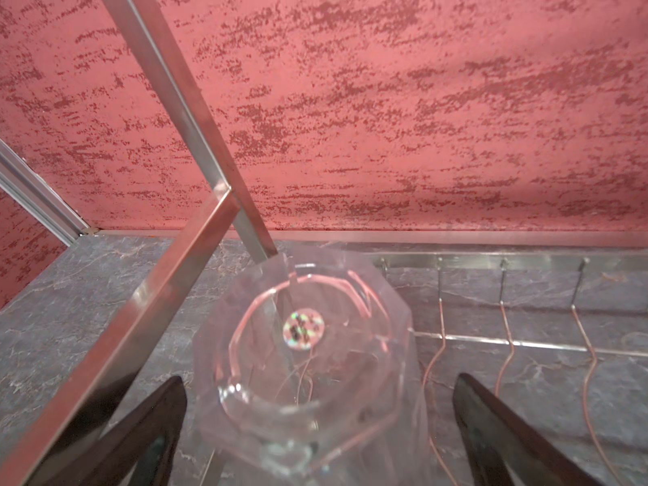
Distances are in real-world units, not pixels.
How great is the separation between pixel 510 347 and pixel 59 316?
0.476 meters

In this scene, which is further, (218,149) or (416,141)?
(416,141)

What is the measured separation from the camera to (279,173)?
0.304 metres

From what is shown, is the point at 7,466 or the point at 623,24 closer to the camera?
the point at 7,466

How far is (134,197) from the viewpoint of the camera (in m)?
0.401

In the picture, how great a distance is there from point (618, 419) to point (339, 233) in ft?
0.791

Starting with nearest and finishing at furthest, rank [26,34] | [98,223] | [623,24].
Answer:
1. [623,24]
2. [26,34]
3. [98,223]

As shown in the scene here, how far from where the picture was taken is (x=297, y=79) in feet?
0.749

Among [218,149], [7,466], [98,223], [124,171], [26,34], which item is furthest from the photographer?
[98,223]

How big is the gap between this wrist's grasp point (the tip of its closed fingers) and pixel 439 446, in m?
0.127

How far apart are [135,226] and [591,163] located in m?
0.587

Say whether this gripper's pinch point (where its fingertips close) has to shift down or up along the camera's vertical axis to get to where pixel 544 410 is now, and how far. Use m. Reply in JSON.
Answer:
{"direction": "down", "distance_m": 0.047}

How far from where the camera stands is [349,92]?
0.226 m

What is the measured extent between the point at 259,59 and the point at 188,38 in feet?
0.208

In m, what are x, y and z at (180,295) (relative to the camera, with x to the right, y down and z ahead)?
(-0.058, 0.020, 0.108)

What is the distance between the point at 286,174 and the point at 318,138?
0.195ft

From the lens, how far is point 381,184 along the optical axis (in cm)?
28.4

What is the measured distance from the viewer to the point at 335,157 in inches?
10.74

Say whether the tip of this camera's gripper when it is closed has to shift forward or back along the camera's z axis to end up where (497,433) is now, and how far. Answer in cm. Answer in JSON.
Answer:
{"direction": "back", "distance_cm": 2.0}

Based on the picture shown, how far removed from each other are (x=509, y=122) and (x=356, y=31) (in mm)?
135

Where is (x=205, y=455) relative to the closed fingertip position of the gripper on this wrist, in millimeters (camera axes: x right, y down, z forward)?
(-80, 93, 100)

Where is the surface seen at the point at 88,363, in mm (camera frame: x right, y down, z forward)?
(-73, 35, 83)

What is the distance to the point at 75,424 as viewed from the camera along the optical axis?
7.4cm

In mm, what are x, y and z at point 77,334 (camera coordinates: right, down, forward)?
(-278, 96, 300)

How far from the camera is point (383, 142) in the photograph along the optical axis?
251 mm

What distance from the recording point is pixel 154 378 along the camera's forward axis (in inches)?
9.62
